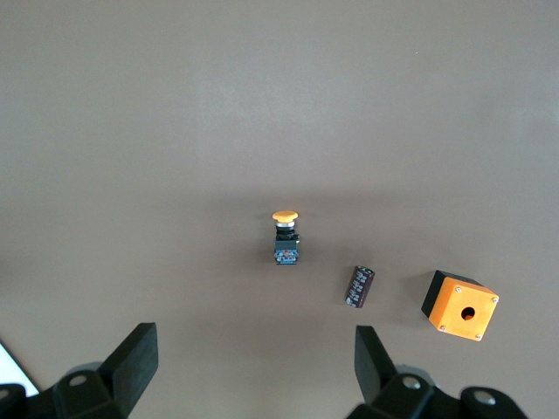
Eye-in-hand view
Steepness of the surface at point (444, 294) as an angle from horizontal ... 89 deg
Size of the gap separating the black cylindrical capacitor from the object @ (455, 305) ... 3.8 inches
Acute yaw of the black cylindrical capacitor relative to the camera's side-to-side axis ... 70 deg
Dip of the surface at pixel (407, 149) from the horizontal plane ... 0 deg
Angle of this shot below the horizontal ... 79 deg
